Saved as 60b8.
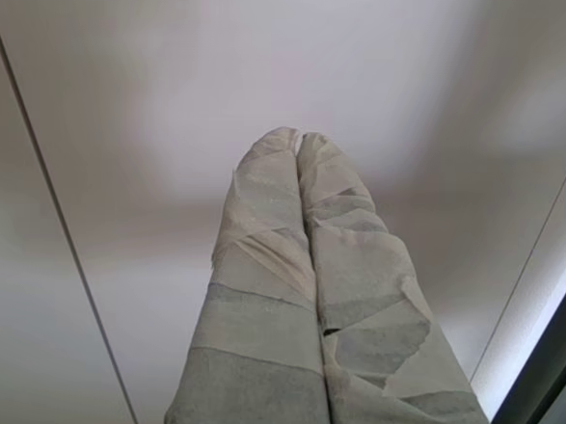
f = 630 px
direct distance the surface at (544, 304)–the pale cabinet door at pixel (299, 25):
503 mm
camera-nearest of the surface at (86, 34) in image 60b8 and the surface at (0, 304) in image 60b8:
the surface at (86, 34) in image 60b8
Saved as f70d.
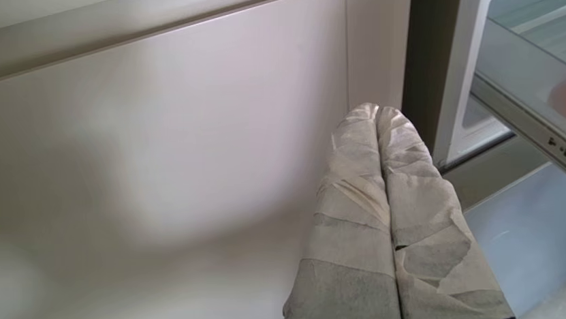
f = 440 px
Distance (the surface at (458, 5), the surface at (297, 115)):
177 mm
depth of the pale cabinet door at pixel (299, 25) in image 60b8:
435 mm
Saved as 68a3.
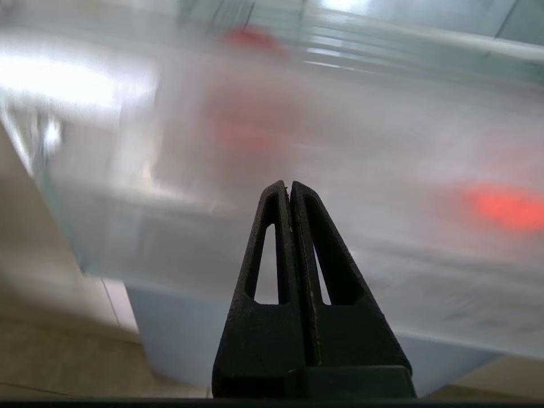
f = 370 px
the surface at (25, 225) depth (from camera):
609 mm
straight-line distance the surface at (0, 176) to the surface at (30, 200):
56 mm
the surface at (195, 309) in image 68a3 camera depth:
619 mm
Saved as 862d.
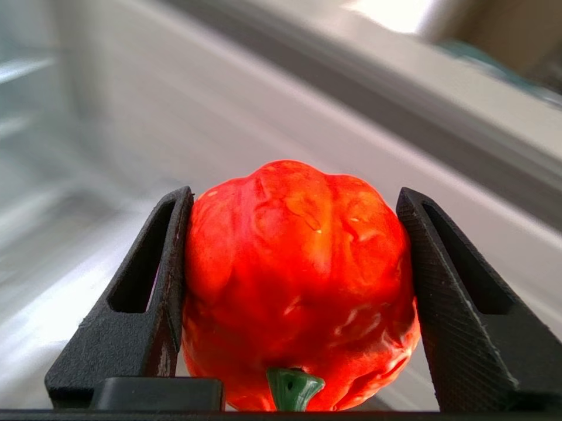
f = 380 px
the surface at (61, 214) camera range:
493 mm
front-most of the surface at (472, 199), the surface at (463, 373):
the surface at (463, 373)
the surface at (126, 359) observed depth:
63 mm
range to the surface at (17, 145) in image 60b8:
481 mm
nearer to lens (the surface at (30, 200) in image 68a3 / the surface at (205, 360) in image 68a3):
the surface at (30, 200) in image 68a3
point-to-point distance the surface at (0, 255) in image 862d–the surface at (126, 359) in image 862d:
497 mm
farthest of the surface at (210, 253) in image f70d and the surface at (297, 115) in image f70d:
the surface at (210, 253) in image f70d
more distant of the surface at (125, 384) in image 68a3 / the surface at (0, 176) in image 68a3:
the surface at (125, 384) in image 68a3
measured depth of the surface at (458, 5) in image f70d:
386 mm
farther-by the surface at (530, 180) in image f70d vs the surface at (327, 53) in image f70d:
166 mm
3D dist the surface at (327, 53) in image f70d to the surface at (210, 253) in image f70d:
250 mm
